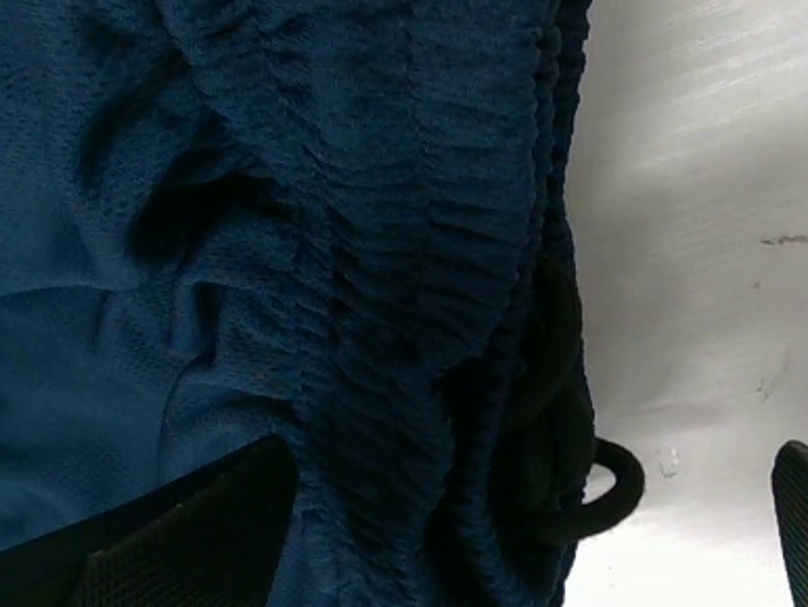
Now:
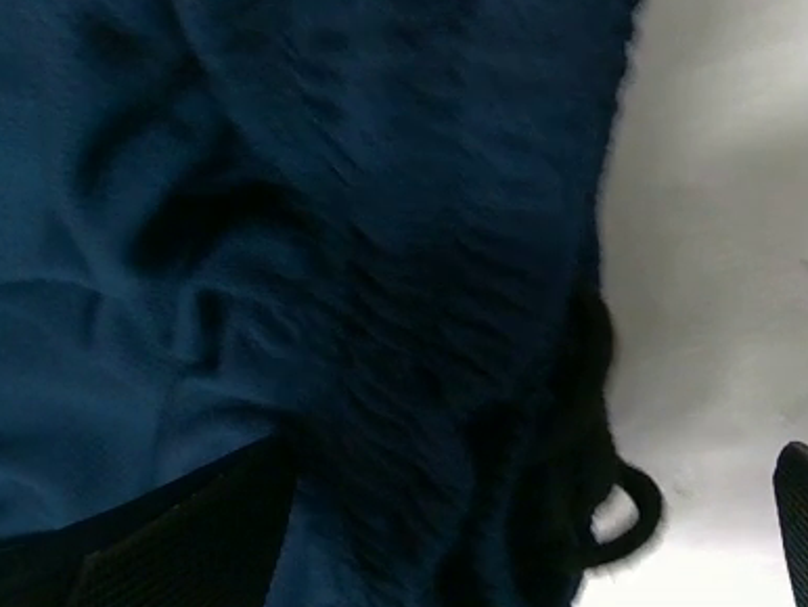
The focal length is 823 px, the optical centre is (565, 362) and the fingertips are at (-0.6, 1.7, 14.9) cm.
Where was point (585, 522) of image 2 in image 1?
[566, 491]
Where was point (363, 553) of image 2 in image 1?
[358, 529]
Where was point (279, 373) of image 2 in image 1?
[272, 362]
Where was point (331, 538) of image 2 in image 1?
[329, 523]
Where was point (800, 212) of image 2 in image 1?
[757, 194]
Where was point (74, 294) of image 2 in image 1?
[82, 298]
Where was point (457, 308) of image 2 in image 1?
[429, 277]
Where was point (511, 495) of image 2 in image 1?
[490, 459]
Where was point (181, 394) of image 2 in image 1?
[182, 392]
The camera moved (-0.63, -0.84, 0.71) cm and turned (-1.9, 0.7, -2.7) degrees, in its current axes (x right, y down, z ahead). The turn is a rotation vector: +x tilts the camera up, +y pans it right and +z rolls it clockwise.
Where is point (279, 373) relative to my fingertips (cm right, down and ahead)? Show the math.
Same point in image 1: (272, 362)
Lens distortion: small
Without the rotation = (272, 362) rotated by (1.9, -0.7, 2.7) degrees = (261, 321)
Parallax in y = 321 − 373 = -52 px
Pixels from centre = 321 − 362 = -41 px
Depth = (focal length × move down − pixels from centre × move ahead) ÷ parallax = (823 × (-0.84) − (-41) × 0.71) ÷ (-52) = (-691.32 − (-29.11)) ÷ (-52) = -662.21 ÷ (-52) = 12.7 cm
Right of the camera = (x − centre x) × depth ÷ focal length = (279 − 565) × 12.7 ÷ 823 = -4.4 cm
Down from the camera = (y − centre y) × depth ÷ focal length = (373 − 362) × 12.7 ÷ 823 = 0.2 cm
From the fingertips = (right, down, depth) − fingertips = (-4.4, 0.2, 12.7) − (-0.6, 1.7, 14.9) = (-3.8, -1.5, -2.2) cm
Is that point where the fingertips would close? no
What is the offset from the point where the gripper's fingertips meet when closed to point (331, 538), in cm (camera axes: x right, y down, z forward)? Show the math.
Same point in image 1: (329, 523)
Lens distortion: small
Without the rotation = (329, 523) rotated by (1.9, -0.7, 2.7) degrees = (313, 484)
Parallax in y = 484 − 538 = -54 px
Pixels from centre = 484 − 362 = 122 px
Depth = (focal length × move down − pixels from centre × move ahead) ÷ parallax = (823 × (-0.84) − 122 × 0.71) ÷ (-54) = (-691.32 − 86.62) ÷ (-54) = -777.94 ÷ (-54) = 14.4 cm
Right of the camera = (x − centre x) × depth ÷ focal length = (331 − 565) × 14.4 ÷ 823 = -4.1 cm
Down from the camera = (y − centre y) × depth ÷ focal length = (538 − 362) × 14.4 ÷ 823 = 3.1 cm
From the fingertips = (right, down, depth) − fingertips = (-4.1, 3.1, 14.4) − (-0.6, 1.7, 14.9) = (-3.5, 1.4, -0.5) cm
Is that point where the fingertips would close? maybe
